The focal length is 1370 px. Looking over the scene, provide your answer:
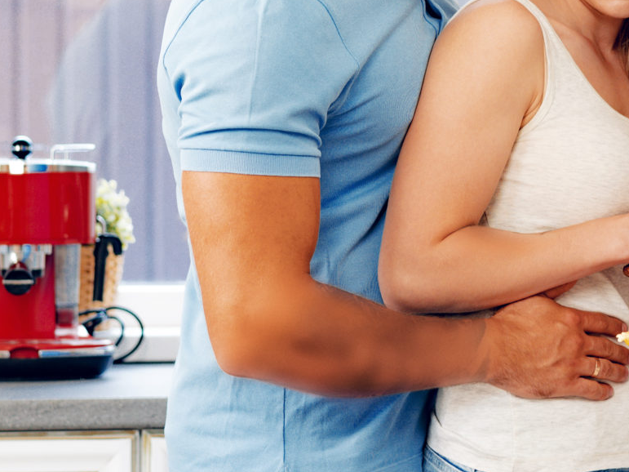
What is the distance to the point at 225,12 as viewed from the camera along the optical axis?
1211 mm

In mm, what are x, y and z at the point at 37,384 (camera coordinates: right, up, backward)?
(-438, -234, -2205)

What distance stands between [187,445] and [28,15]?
147cm

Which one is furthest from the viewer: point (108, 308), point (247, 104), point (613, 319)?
point (108, 308)

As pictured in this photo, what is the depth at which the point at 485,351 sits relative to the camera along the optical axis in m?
1.32

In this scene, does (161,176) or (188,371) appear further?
(161,176)

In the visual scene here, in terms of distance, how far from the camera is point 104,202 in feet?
8.37

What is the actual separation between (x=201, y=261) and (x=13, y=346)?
109cm

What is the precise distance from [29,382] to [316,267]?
39.3 inches

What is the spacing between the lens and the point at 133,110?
2.70 m

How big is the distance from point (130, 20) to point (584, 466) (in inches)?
62.9

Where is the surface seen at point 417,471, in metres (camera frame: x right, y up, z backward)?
(0.11, -0.24, -1.42)

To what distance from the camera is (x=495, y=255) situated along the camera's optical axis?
1.30 metres

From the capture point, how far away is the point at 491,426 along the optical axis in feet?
4.44

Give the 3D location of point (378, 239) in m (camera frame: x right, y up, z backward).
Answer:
(0.07, 0.00, -1.39)

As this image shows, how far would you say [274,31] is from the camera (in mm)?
1202

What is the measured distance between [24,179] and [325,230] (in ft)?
3.20

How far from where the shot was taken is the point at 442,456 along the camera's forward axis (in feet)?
4.58

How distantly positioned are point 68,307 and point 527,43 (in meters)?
1.23

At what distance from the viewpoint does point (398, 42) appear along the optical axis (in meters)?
1.33

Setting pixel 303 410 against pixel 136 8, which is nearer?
pixel 303 410

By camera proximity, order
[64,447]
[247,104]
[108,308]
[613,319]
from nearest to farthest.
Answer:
1. [247,104]
2. [613,319]
3. [64,447]
4. [108,308]
